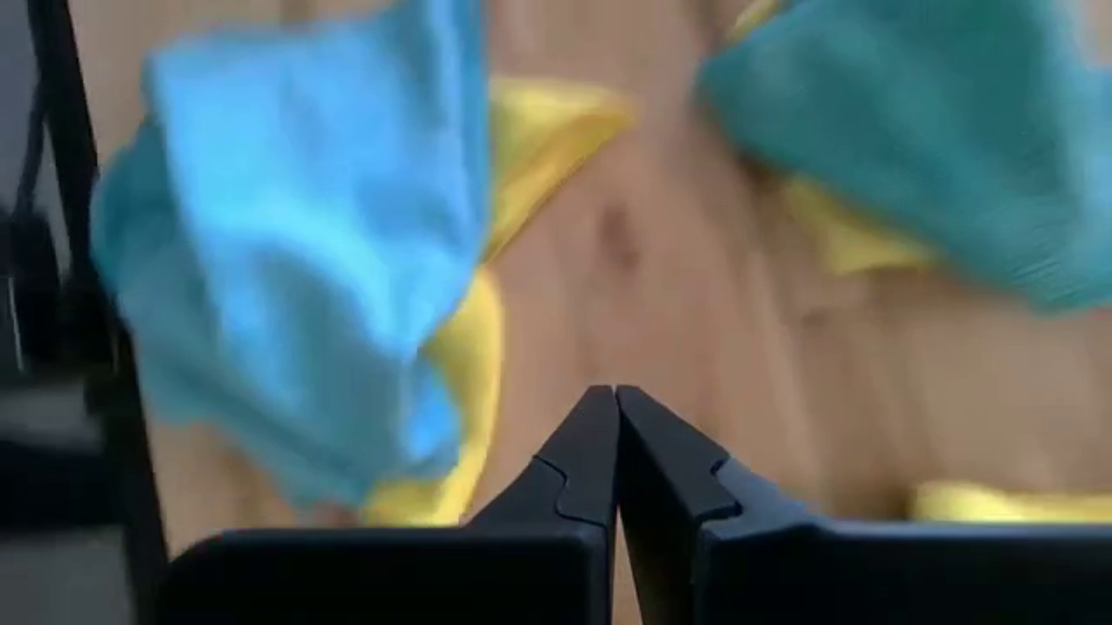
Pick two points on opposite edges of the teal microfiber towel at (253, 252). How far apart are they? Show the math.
Physical size ~ 16.6 cm
Opposite edges: (94, 252), (478, 252)
Size in the image = 478 - 94 = 384 px
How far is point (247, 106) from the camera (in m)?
0.229
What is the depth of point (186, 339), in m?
0.188
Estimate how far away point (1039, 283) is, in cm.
22.5
